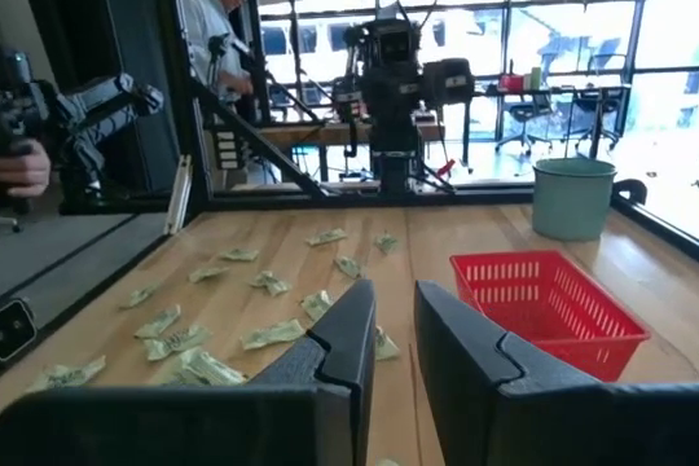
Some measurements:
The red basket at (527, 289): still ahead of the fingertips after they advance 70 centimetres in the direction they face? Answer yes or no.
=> No.
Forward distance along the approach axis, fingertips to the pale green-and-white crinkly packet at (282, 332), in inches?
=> 9.8 inches.
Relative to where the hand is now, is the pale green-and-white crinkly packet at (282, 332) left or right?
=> Left.
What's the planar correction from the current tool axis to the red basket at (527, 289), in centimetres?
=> Right by 15.7 centimetres and down by 15.2 centimetres.
